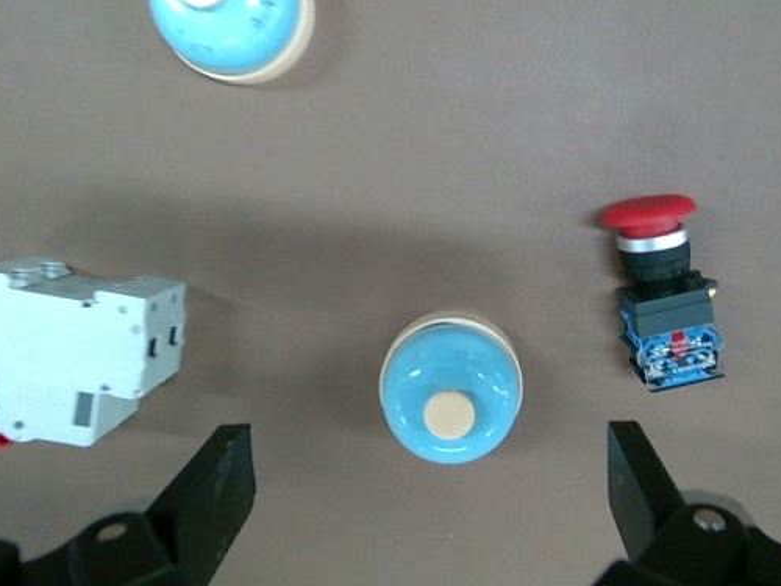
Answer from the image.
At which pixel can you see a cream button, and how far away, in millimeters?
(449, 399), 239 mm
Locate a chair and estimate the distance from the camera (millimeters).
I can't tell, because I don't see any chair.
